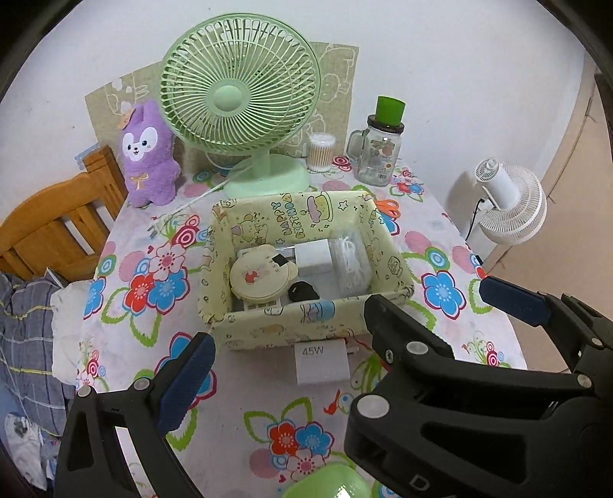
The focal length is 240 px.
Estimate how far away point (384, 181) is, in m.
0.442
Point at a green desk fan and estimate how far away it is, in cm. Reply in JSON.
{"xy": [240, 100], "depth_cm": 21.0}
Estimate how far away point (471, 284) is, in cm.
32.7
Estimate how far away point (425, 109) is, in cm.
44.9
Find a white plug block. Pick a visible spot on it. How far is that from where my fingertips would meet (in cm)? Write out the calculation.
Where the fingertips would meet: at (308, 329), depth: about 13.1 cm
White plug block: at (314, 255), depth: about 29.9 cm
Ahead = object depth - fingertip depth = 29.9 - 13.1 = 16.8 cm
Right of the fingertips: about 0.7 cm
Down from the fingertips: about -5.1 cm
Distance = sqrt(ahead^2 + right^2 + down^2) = sqrt(16.8^2 + 0.7^2 + (-5.1)^2) = 17.6 cm
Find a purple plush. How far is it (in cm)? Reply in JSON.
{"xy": [148, 153], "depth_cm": 32.4}
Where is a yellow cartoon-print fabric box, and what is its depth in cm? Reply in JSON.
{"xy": [268, 331], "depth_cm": 19.9}
